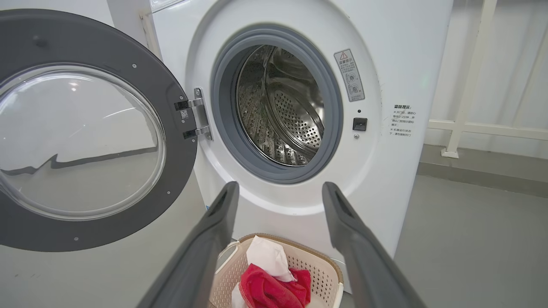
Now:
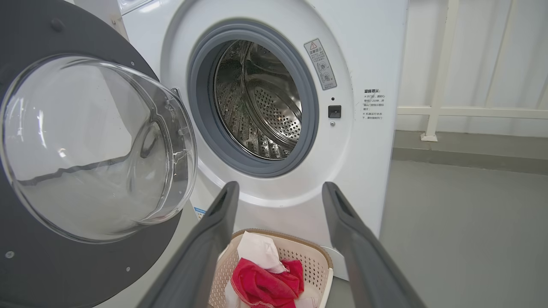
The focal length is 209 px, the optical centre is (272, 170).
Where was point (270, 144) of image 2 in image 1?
[286, 149]
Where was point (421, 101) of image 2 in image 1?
[444, 115]
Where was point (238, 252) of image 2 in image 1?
[247, 256]
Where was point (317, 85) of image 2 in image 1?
[344, 96]
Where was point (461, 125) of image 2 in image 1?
[485, 143]
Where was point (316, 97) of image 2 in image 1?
[341, 107]
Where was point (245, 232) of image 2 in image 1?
[256, 237]
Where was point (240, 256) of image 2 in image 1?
[249, 261]
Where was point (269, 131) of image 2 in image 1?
[286, 136]
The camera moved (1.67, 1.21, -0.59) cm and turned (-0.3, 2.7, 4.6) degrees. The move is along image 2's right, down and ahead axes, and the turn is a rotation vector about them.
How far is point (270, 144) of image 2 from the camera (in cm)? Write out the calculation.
Match in image 1: (286, 149)
Lens distortion: small
With the camera's turn undone = (286, 149) rotated by (0.3, -2.7, -4.6) degrees = (274, 147)
Shift in x = 274 - 270 = 4 px, too small to triangulate
Depth ≈ 89.4 cm
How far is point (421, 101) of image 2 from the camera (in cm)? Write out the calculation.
Match in image 1: (444, 115)
Lens distortion: small
With the camera's turn undone = (444, 115) rotated by (0.3, -2.7, -4.6) degrees = (424, 103)
Shift in x = 424 - 421 = 3 px, too small to triangulate
Depth ≈ 117.9 cm
